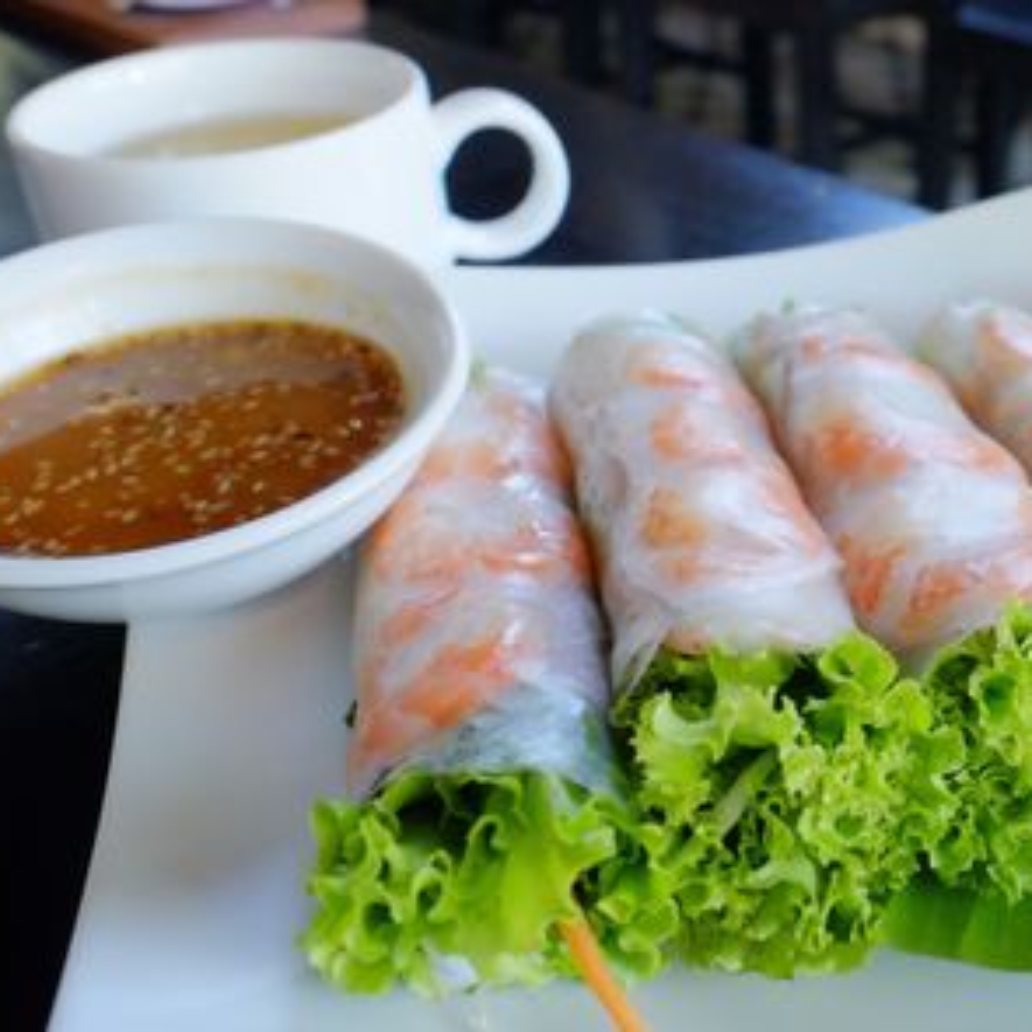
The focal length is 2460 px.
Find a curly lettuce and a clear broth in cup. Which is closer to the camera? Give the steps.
Curly lettuce: at (470, 883), depth ≈ 36.6 cm
Clear broth in cup: at (229, 134), depth ≈ 54.1 cm
Comparison: 36.6 < 54.1
Closer: curly lettuce
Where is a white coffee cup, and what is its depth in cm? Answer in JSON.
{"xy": [274, 145], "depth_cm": 52.9}
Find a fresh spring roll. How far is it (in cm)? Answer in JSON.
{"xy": [736, 659], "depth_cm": 39.4}
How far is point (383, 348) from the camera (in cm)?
45.9
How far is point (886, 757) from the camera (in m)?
0.384
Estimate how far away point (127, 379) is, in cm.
45.8
